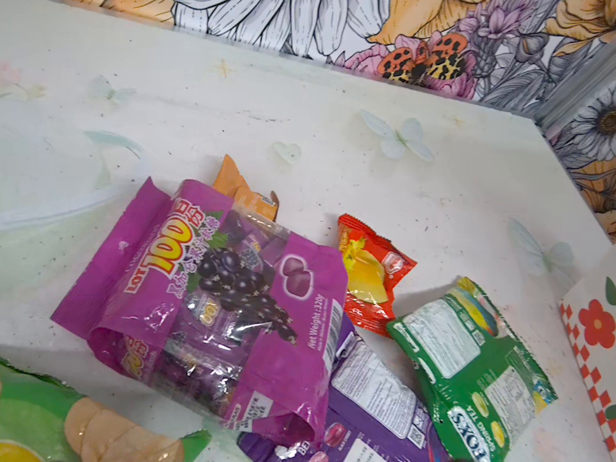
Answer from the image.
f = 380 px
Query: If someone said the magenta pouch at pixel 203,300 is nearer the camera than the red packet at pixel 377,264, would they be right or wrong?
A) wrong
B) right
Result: B
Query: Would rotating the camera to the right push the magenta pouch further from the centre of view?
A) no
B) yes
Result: B
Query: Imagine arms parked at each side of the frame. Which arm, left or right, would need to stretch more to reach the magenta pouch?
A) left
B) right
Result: B
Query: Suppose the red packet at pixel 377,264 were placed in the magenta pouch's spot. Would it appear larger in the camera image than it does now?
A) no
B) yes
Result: B
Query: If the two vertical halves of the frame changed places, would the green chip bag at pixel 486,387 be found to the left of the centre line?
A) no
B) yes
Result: B
